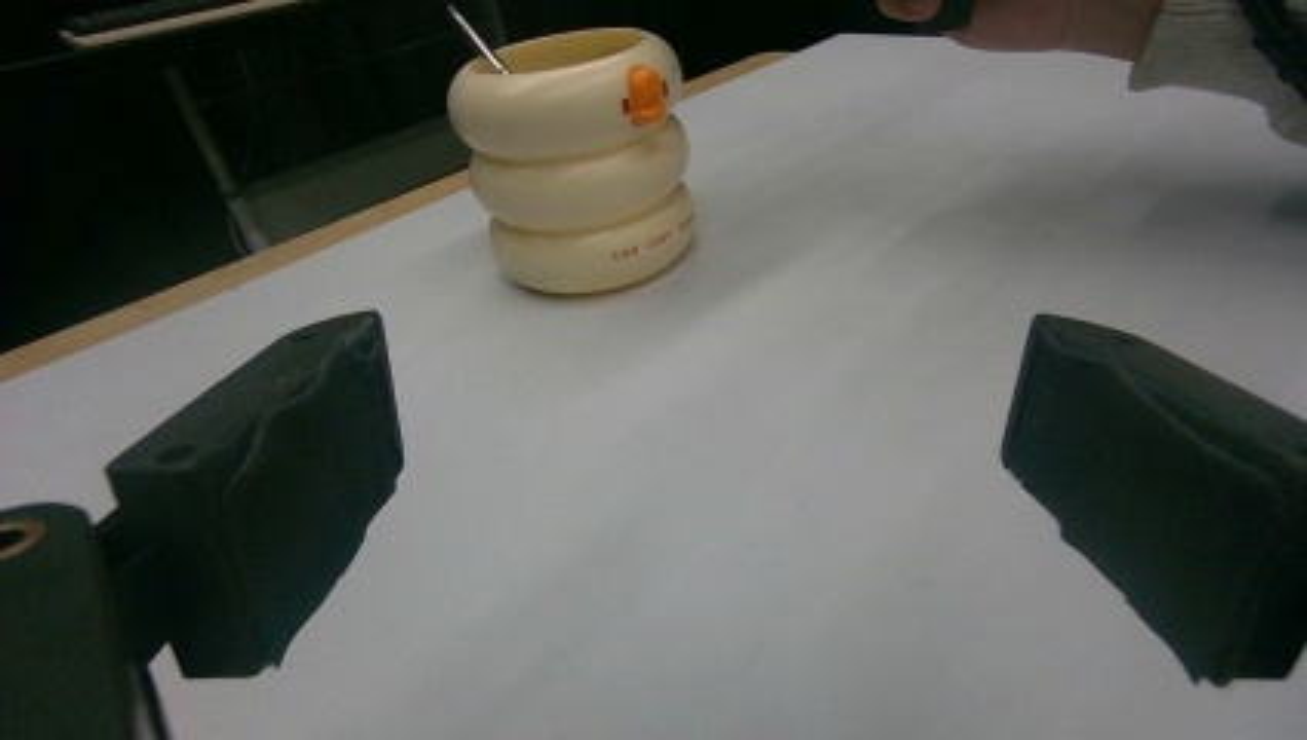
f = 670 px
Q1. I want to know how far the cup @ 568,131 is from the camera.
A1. ~26.0 cm

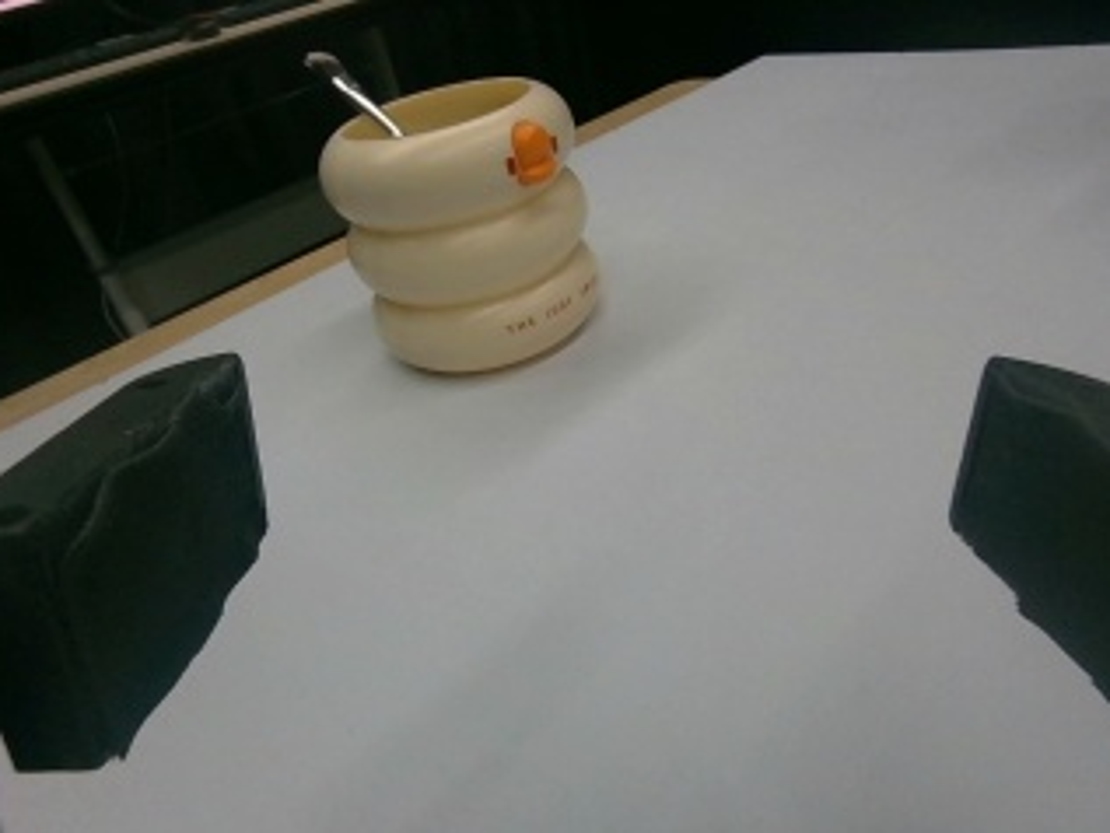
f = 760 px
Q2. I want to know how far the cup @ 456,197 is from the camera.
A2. ~27.0 cm

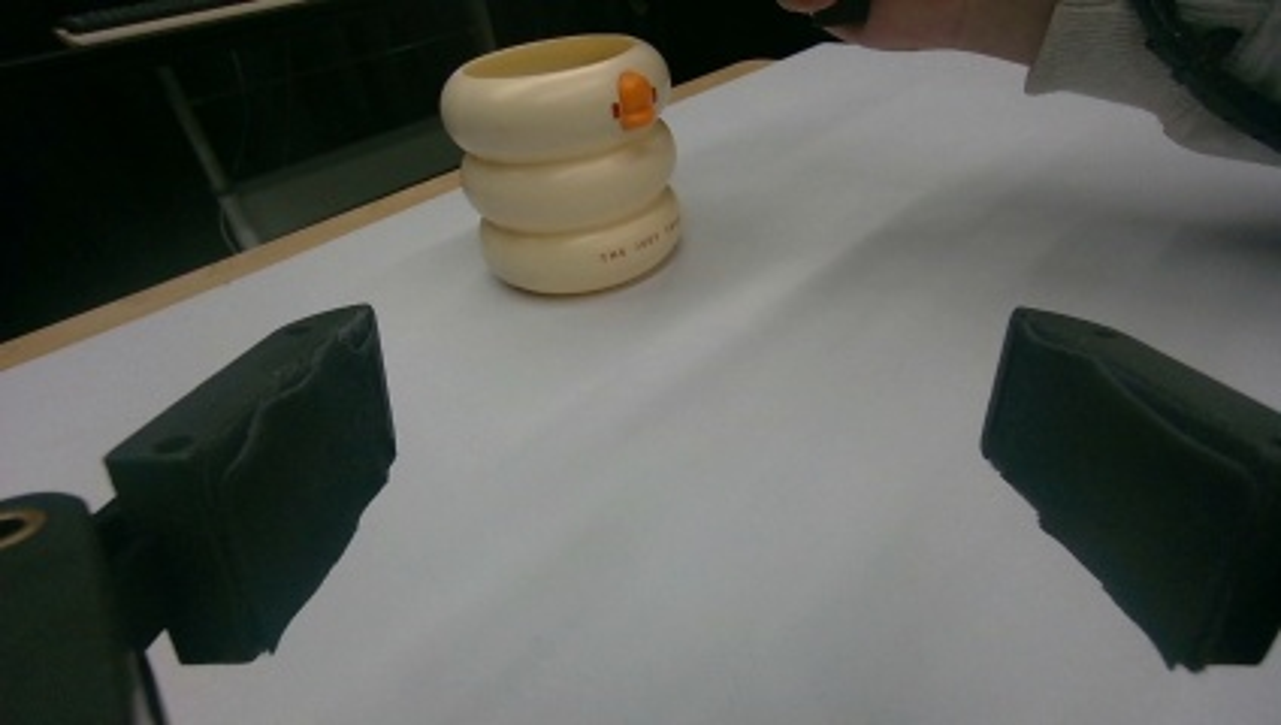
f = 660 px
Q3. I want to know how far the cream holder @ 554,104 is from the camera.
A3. ~25.6 cm

